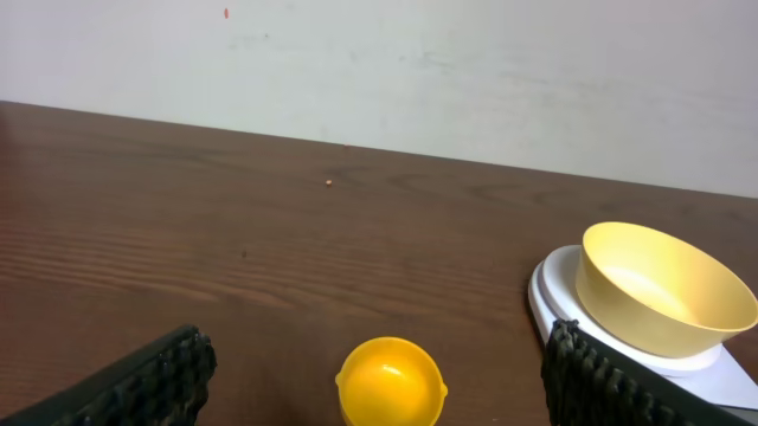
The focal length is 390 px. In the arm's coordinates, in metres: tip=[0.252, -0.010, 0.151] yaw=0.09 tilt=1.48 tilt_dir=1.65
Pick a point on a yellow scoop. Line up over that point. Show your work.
Yellow scoop: at (393, 389)
Where the gripper would land: below the picture
Error right in the picture ≈ 0.031 m
Error up in the picture ≈ 0.094 m
Picture right, in the arm's axes = (cos(yaw), sin(yaw)) = (cos(0.09), sin(0.09)) = (0.996, 0.090)
Picture up, in the arm's axes = (-sin(yaw), cos(yaw)) = (-0.090, 0.996)
Move = error right × picture right + error up × picture up = 0.031 × (0.996, 0.090) + 0.094 × (-0.090, 0.996) = (0.022, 0.096) m
Goal = tip + move = (0.252, -0.010) + (0.022, 0.096) = (0.274, 0.086) m
Length of the move = √(0.022² + 0.096²) = 0.098 m
Lined up to begin with (within 0.02 m)? 0.098 ≥ 0.02, so no
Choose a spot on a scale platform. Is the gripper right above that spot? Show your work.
Scale platform: at (706, 373)
Where the gripper would land: below the picture
Error right in the picture ≈ 0.266 m
Error up in the picture ≈ 0.119 m
Picture right, in the arm's axes = (cos(yaw), sin(yaw)) = (cos(0.09), sin(0.09)) = (0.996, 0.090)
Picture up, in the arm's axes = (-sin(yaw), cos(yaw)) = (-0.090, 0.996)
Move = error right × picture right + error up × picture up = 0.266 × (0.996, 0.090) + 0.119 × (-0.090, 0.996) = (0.254, 0.142) m
Goal = tip + move = (0.252, -0.010) + (0.254, 0.142) = (0.506, 0.132) m
Length of the move = √(0.254² + 0.142²) = 0.291 m
Lined up (within 0.02 m)? 0.291 ≥ 0.02, so no
